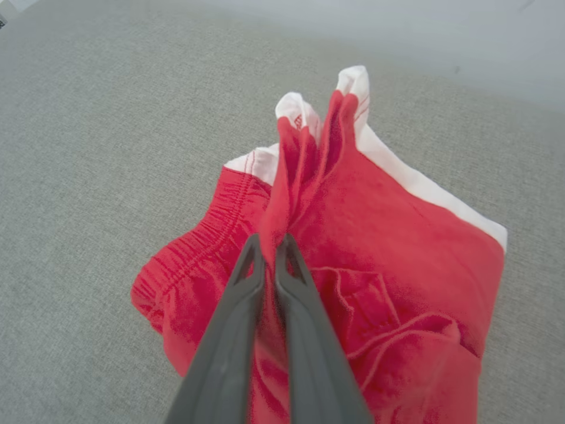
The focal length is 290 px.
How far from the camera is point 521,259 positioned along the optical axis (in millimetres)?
171

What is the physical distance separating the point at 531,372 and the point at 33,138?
401mm

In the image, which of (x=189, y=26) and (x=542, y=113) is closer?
(x=542, y=113)

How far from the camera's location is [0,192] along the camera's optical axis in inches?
9.24

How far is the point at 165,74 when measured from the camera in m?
0.267

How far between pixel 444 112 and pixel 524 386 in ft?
0.625

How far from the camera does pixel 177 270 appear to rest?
0.141 meters

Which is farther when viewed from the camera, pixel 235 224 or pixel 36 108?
pixel 36 108

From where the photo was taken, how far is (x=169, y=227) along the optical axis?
20.1cm

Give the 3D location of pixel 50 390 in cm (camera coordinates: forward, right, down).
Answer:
(17.4, -15.3, 11.7)

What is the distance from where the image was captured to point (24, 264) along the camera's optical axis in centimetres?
20.7

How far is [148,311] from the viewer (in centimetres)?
14.5

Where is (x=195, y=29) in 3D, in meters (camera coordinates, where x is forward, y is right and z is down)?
(0.296, -0.086, -0.179)

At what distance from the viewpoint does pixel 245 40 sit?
282mm

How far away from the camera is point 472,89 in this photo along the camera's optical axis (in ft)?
0.793

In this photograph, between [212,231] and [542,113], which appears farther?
[542,113]

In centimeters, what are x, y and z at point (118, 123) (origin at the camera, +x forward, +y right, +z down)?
(24.6, -13.8, -7.4)

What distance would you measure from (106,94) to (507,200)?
33.0 cm

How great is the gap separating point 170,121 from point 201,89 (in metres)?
0.040

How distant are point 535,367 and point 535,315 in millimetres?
28

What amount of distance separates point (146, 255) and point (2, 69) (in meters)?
0.305

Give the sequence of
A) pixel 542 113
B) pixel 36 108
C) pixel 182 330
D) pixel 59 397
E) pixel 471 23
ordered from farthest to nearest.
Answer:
pixel 471 23
pixel 36 108
pixel 542 113
pixel 59 397
pixel 182 330

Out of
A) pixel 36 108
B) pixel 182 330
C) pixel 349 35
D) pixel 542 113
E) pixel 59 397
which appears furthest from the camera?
pixel 349 35
